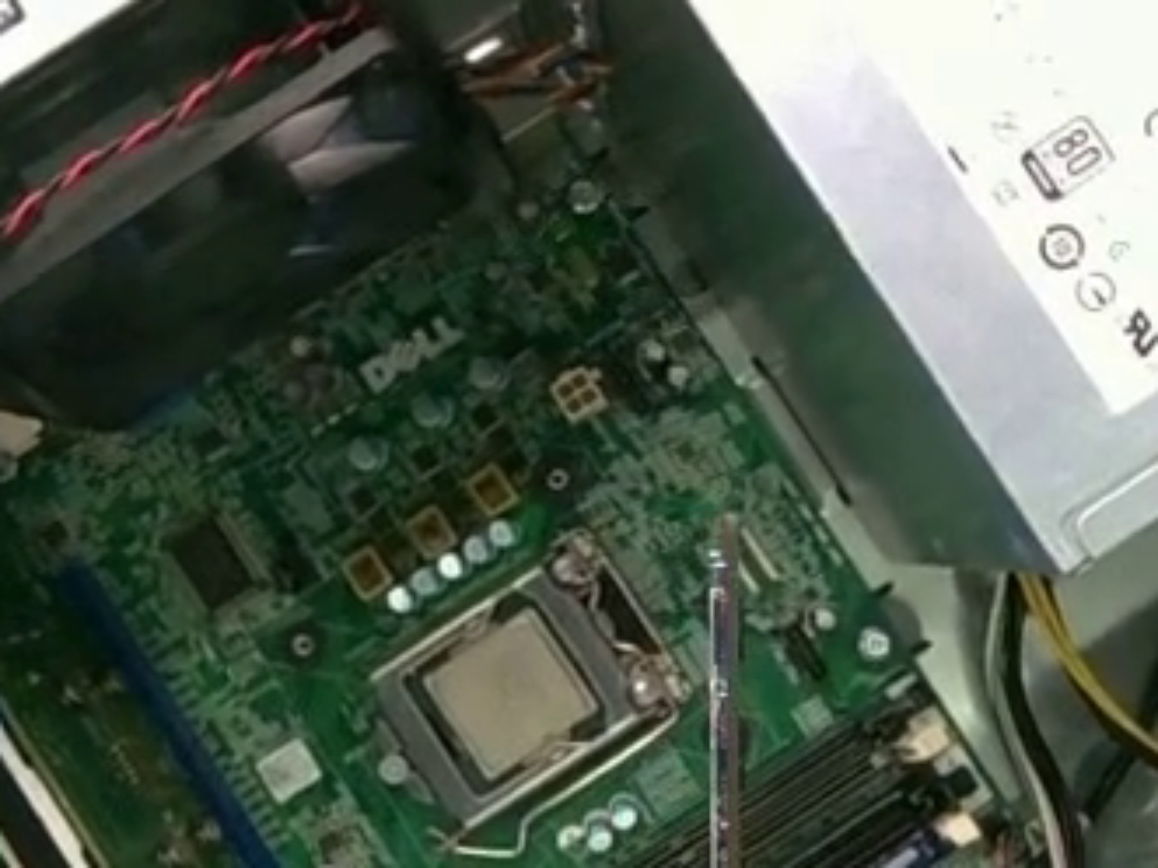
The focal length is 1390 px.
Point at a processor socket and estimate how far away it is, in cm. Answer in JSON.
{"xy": [551, 680], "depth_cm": 33.6}
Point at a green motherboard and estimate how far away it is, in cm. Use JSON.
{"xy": [330, 652], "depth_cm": 34.2}
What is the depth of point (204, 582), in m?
0.340
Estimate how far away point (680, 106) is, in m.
0.251
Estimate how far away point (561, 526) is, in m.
0.342
